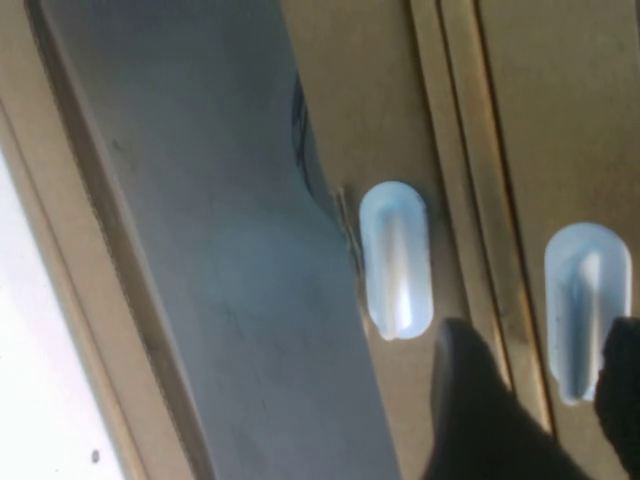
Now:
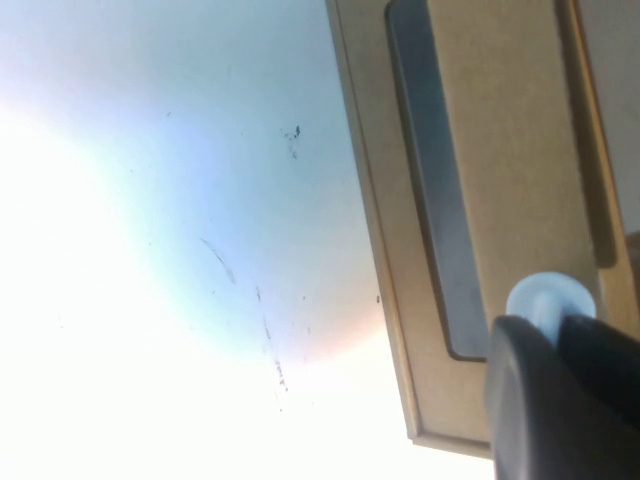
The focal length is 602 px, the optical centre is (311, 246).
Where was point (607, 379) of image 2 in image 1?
on the gripper
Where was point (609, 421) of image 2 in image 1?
on the gripper
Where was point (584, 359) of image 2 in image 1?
on the gripper
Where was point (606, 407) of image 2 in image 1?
on the gripper
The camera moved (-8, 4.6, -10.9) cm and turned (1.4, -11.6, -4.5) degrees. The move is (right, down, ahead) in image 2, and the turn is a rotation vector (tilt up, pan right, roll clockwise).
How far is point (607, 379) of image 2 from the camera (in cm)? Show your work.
In image 1: it moves with the camera, so can't triangulate
Estimated depth ≈ 8.5 cm
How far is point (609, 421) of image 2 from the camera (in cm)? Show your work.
In image 1: it moves with the camera, so can't triangulate
Estimated depth ≈ 6.5 cm
